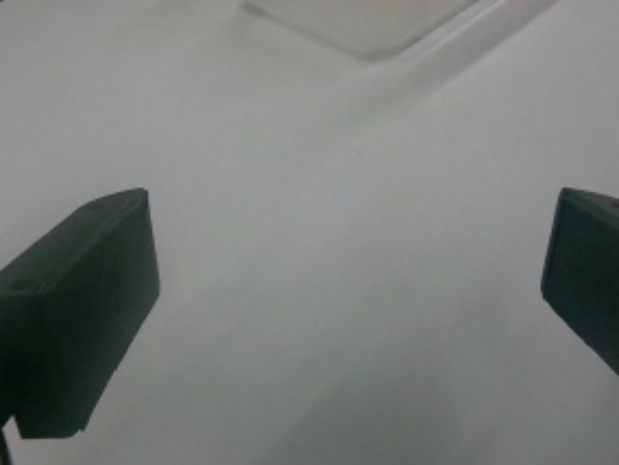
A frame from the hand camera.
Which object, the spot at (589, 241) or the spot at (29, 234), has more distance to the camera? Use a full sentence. Comparing the spot at (589, 241) with the spot at (29, 234), the object at greater depth is the spot at (29, 234).
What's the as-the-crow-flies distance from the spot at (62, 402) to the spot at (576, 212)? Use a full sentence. The spot at (576, 212) lies at a distance from the spot at (62, 402) of about 9.3 cm.
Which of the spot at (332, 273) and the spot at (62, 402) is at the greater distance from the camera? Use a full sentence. Out of the spot at (332, 273) and the spot at (62, 402), the one further from the camera is the spot at (332, 273).
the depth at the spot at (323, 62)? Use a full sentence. Relative to the camera, the spot at (323, 62) sits at a depth of 24.2 cm.
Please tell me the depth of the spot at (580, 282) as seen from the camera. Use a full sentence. Looking through the camera, the spot at (580, 282) is about 8.8 cm away.
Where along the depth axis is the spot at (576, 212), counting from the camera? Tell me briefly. The spot at (576, 212) sits 8.8 cm from the camera.
